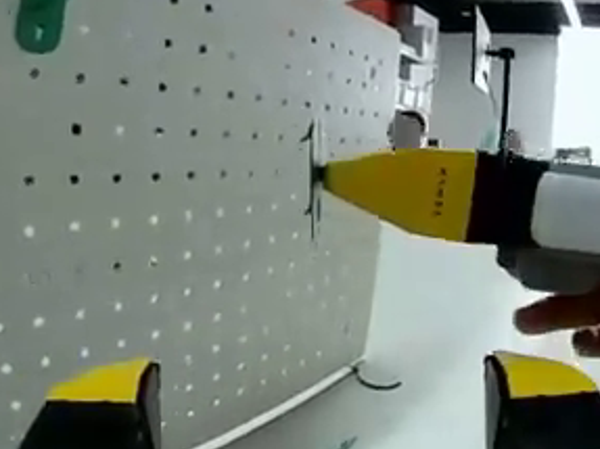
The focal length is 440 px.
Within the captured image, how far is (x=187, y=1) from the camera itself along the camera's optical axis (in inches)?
8.99

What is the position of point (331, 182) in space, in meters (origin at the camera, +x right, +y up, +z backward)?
(0.010, 0.013, -0.141)

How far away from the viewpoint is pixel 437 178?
0.120m

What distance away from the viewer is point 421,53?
437.7 cm

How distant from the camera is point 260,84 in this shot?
29.0 centimetres

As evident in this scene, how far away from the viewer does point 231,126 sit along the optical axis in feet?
0.921

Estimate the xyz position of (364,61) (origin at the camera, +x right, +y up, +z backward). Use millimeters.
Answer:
(59, 147, -378)

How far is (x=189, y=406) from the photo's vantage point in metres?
0.308

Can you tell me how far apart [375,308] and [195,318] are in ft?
1.363

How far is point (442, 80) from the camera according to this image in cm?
489.4

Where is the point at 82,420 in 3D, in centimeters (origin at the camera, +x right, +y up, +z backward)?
(-4.4, -4.2, -7.7)

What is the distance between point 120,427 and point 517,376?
91 millimetres

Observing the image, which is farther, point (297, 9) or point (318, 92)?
point (318, 92)

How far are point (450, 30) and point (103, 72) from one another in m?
5.456

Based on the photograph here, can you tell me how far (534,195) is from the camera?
10.9 cm

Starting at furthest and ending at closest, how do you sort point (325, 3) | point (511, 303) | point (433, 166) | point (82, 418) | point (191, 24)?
point (511, 303), point (325, 3), point (191, 24), point (433, 166), point (82, 418)

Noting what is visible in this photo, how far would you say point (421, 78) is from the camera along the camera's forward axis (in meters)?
4.395

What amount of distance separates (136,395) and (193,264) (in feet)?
0.641

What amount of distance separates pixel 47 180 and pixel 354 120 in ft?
0.880

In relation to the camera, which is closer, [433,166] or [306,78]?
[433,166]

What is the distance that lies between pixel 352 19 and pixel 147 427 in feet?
1.153

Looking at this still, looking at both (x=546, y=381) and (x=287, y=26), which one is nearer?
(x=546, y=381)

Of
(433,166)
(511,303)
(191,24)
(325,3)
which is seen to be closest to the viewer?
(433,166)
